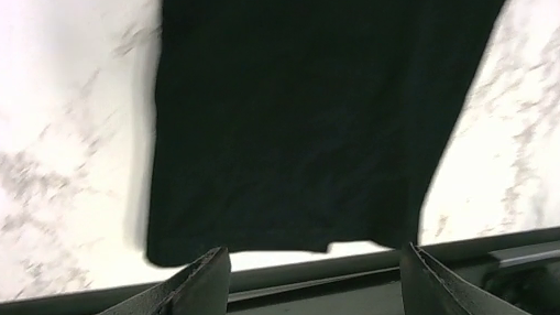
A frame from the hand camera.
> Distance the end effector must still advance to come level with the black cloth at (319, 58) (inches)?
~6.1 inches
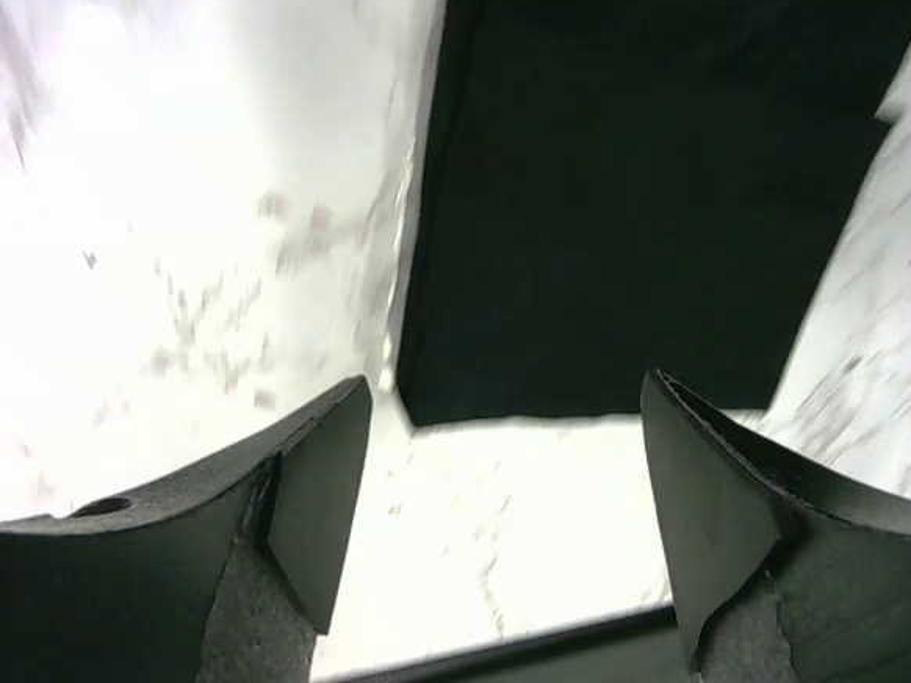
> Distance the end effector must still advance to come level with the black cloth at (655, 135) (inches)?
~6.7 inches
